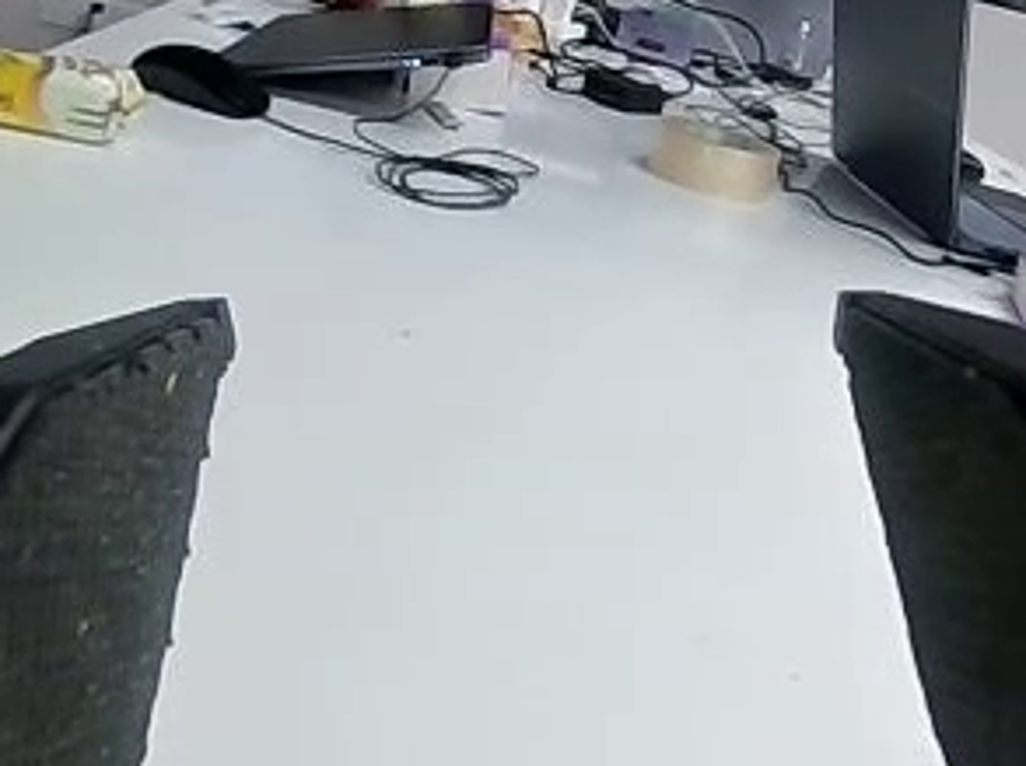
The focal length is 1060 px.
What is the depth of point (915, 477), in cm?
8.5
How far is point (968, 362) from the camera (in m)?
0.077
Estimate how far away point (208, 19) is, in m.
1.025
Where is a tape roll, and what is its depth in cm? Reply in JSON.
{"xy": [712, 155], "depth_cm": 89.8}
